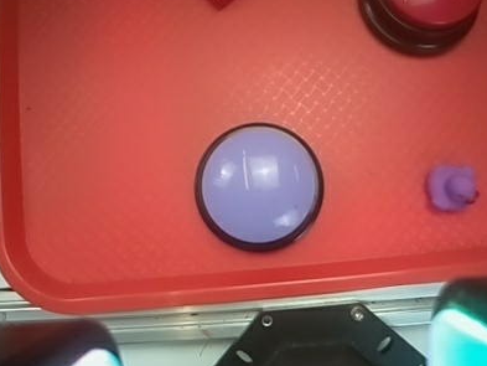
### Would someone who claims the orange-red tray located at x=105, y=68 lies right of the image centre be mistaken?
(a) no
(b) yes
b

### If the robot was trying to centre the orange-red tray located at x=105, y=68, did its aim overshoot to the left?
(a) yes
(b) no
b

